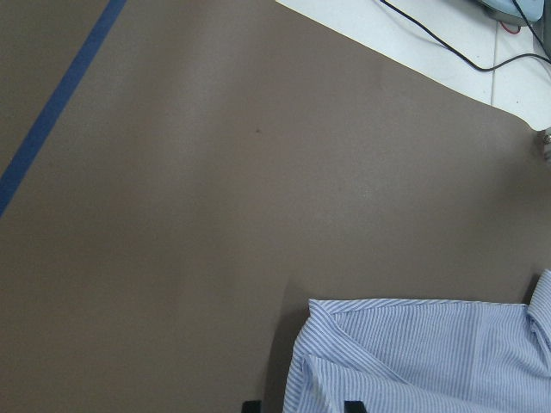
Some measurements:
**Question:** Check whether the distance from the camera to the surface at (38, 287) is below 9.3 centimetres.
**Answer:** no

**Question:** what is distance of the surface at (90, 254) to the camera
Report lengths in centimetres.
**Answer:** Roughly 22.2 centimetres from the viewpoint.

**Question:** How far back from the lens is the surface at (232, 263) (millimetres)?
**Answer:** The depth is 245 millimetres.

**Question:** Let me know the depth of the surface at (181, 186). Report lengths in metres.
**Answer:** Looks like 0.250 metres.

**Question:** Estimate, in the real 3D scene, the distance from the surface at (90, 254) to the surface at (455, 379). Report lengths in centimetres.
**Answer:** The distance is about 24.4 centimetres.

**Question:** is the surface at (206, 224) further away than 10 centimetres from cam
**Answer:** yes

